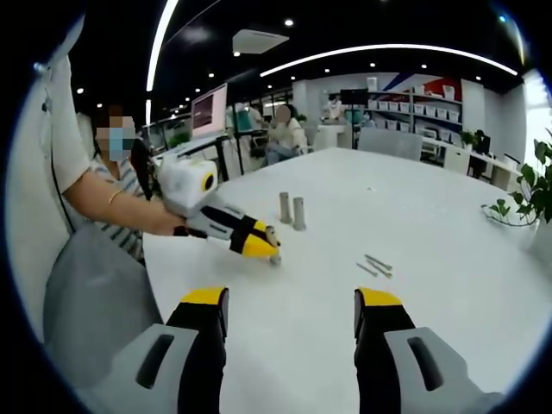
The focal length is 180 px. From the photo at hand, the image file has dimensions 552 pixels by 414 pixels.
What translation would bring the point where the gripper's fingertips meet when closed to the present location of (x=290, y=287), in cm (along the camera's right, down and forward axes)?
(0.3, 4.6, 11.5)

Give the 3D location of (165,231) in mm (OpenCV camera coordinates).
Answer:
(-182, 32, 234)

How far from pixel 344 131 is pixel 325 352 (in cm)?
428.9

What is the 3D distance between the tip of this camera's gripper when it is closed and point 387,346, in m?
0.086

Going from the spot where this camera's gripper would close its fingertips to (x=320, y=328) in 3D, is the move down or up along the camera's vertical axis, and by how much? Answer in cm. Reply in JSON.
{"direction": "down", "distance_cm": 7.6}

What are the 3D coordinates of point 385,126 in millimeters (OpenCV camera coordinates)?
(2892, -2406, 4275)

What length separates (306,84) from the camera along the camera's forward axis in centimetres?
509.4

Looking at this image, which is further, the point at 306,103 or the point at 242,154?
the point at 306,103

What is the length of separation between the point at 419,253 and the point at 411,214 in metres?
0.145

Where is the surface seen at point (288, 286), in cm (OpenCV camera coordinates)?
(0.5, 10.7, 24.2)

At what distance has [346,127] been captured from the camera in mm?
3723

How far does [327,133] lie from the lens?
3413mm

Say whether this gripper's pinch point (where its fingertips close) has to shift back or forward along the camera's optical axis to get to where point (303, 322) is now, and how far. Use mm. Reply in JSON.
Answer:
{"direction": "forward", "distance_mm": 64}

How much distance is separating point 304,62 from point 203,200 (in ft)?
20.076

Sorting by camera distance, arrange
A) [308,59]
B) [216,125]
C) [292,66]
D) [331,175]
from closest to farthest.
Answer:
[331,175] → [216,125] → [308,59] → [292,66]

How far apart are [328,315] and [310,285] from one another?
5.6 centimetres

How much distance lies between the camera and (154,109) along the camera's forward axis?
12.237ft

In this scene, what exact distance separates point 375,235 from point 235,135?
1.907 metres

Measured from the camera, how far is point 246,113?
178.9 cm

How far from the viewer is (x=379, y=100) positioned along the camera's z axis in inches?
160.96

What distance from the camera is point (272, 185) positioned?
1.958 ft

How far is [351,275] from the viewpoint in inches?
9.63

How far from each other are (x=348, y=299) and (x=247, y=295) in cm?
13.7

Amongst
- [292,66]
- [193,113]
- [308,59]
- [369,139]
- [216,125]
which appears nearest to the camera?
[216,125]

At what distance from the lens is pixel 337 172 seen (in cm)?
67.1

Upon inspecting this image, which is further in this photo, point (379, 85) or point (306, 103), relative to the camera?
point (306, 103)

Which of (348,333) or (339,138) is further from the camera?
(339,138)
